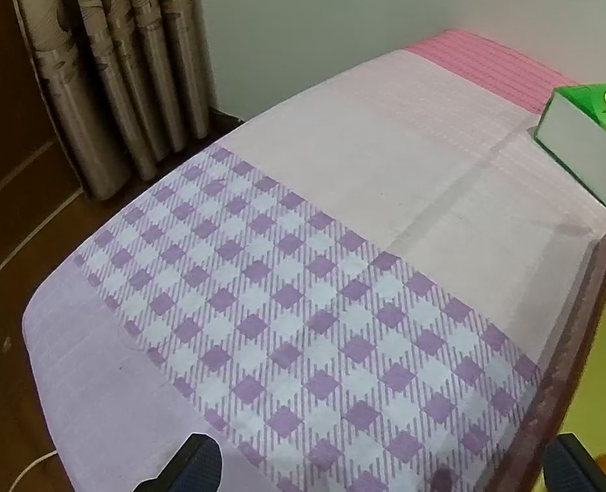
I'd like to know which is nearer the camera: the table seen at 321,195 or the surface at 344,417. surface at 344,417
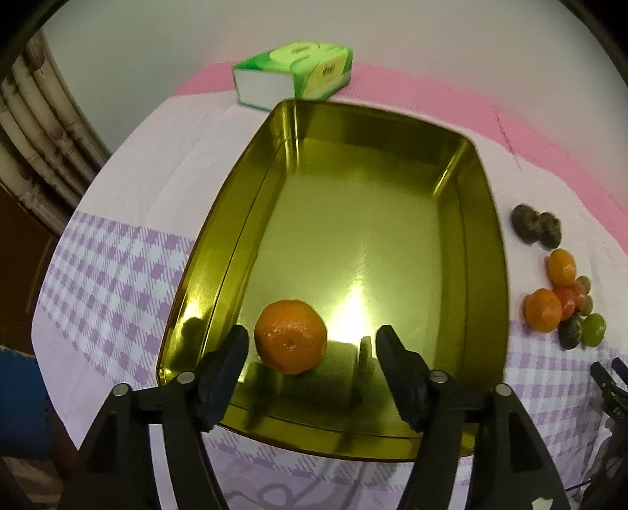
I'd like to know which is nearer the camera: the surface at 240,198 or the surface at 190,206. surface at 240,198
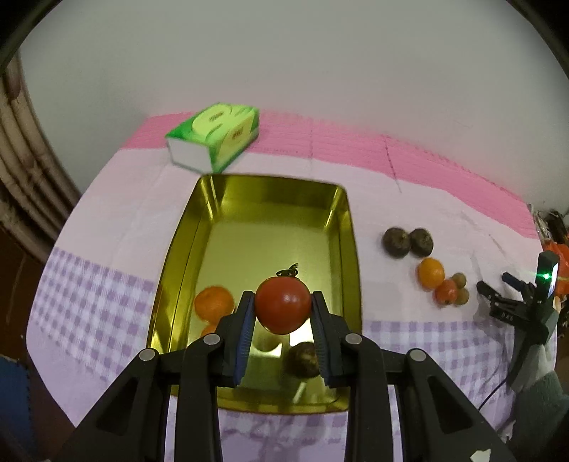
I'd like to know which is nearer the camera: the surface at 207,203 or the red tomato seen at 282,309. red tomato seen at 282,309
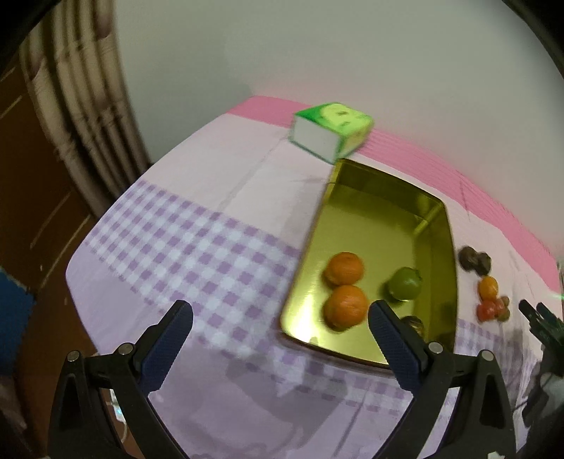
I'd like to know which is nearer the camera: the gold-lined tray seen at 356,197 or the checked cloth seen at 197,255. checked cloth
